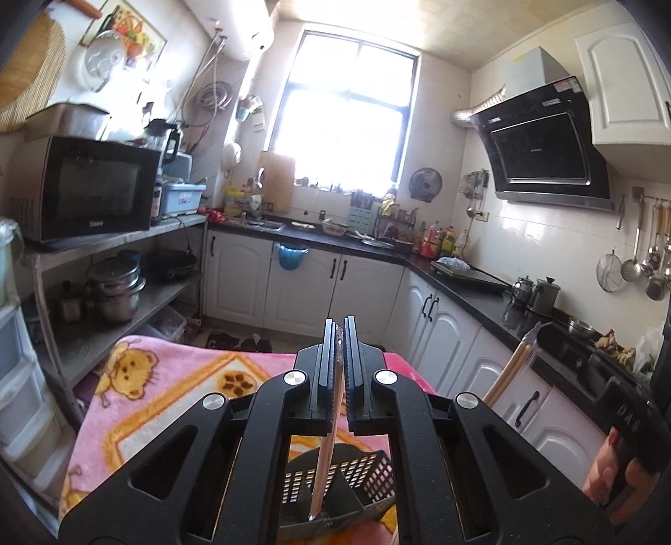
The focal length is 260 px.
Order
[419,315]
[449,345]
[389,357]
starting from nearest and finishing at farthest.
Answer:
[389,357] < [449,345] < [419,315]

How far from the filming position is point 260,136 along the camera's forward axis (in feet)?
6.007

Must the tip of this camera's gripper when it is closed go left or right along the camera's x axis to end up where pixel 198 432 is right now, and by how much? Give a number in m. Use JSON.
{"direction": "left", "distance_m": 0.036}

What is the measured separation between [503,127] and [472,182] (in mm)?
755

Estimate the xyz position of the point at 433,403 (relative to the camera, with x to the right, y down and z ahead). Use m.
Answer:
(0.033, 0.045, 0.073)

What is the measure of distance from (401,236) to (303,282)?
895 millimetres

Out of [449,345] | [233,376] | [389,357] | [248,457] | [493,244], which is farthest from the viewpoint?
[493,244]

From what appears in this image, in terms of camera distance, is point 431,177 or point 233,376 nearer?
point 233,376

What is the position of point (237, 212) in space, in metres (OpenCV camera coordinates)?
(-0.702, -0.398, 1.755)

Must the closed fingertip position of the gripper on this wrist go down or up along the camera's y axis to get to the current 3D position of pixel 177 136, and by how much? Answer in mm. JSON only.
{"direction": "up", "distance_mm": 595}

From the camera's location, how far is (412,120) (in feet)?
6.258

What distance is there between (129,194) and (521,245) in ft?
6.065

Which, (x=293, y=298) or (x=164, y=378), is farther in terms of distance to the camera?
(x=293, y=298)

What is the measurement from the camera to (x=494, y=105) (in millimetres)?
1013

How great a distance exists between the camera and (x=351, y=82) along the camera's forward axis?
1889mm

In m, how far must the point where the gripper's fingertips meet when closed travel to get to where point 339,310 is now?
1.535

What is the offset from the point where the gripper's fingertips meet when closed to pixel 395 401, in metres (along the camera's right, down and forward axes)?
(0.018, 0.005, -0.063)

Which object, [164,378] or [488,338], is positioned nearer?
[164,378]

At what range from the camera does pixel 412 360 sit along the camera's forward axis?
1.277 meters

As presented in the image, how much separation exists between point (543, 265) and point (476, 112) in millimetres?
975

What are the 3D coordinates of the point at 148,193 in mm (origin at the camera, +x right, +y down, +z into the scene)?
(-567, -226, 614)

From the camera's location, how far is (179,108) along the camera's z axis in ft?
3.926

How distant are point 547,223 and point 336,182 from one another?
1.571 m

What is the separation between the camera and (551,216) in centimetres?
101.7

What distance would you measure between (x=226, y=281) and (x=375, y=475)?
4.845 feet

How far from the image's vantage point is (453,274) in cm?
116.5

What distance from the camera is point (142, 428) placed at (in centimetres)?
29.1
